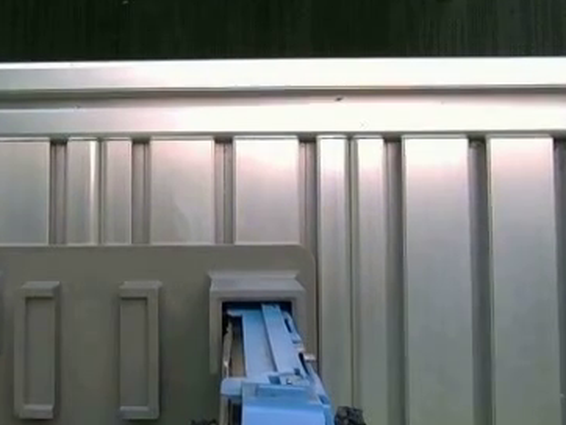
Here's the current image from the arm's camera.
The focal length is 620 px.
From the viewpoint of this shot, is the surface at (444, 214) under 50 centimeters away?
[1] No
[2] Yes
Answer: 2
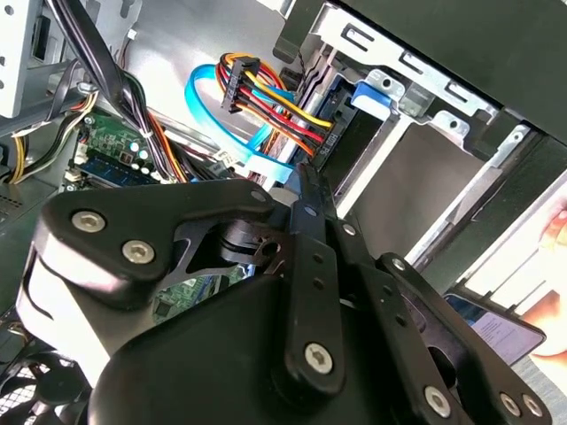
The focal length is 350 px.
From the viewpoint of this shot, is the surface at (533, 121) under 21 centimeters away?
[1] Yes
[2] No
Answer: 1
